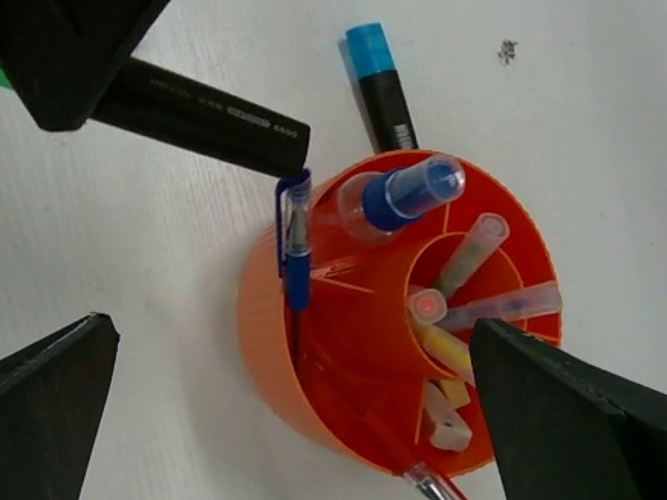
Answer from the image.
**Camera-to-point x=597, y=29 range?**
Approximately 0.487 m.

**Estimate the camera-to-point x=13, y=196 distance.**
Approximately 0.290 m.

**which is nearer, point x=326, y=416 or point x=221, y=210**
Point x=326, y=416.

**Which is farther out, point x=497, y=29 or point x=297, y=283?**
Point x=497, y=29.

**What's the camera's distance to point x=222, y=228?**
Approximately 0.334 m.

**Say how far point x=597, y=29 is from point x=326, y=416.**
Approximately 0.389 m.

